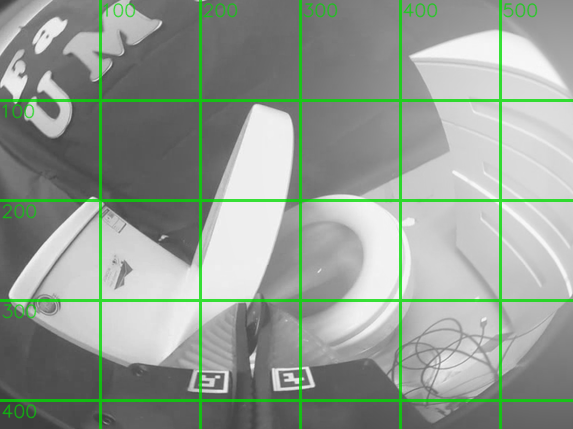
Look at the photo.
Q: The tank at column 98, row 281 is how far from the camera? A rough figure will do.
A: 15 inches.
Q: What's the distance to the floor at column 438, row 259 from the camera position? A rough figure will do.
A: 23 inches.
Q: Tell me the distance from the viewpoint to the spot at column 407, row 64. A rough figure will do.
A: 29 inches.
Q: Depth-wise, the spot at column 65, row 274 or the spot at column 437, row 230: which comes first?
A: The spot at column 65, row 274.
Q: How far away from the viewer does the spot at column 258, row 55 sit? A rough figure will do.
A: 28 inches.
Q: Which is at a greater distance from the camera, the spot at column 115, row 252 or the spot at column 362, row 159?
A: The spot at column 362, row 159.
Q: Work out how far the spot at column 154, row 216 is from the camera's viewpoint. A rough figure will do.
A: 47 inches.
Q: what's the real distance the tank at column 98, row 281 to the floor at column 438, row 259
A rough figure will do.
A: 35 inches.
